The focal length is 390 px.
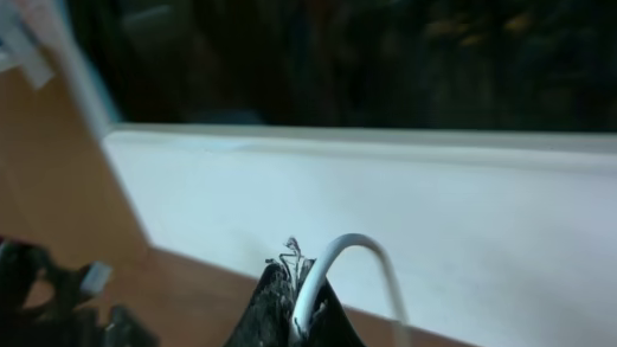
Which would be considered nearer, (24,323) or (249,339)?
(249,339)

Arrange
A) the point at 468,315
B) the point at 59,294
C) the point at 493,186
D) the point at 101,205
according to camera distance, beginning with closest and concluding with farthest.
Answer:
the point at 59,294 → the point at 493,186 → the point at 468,315 → the point at 101,205

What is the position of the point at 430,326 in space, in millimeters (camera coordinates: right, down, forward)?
(215, 270, 704)

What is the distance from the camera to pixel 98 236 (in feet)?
3.222

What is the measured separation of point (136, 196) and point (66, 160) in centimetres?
19.2

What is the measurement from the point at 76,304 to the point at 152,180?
53.5 centimetres

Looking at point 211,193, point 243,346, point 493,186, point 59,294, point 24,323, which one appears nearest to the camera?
point 243,346

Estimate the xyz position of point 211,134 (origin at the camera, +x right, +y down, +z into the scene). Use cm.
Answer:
(-19.5, -7.8, 75.6)

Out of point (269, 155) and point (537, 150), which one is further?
point (269, 155)

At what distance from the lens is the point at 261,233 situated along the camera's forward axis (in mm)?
813

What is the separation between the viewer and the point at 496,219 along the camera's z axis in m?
0.535

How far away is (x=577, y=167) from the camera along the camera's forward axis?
1.495 feet

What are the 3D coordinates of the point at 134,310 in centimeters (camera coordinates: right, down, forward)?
(-42.1, 33.1, 91.0)

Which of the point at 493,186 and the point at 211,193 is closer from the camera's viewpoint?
the point at 493,186

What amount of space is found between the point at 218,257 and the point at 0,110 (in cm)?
58.1

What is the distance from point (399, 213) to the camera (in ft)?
1.998

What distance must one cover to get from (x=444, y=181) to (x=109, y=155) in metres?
0.834

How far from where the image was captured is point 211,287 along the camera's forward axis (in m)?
0.928

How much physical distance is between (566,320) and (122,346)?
58.0cm

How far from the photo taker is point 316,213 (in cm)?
69.9

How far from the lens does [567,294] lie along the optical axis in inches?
21.30

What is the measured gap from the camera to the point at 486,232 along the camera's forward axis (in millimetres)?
552

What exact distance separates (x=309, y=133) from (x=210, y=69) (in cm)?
38.7
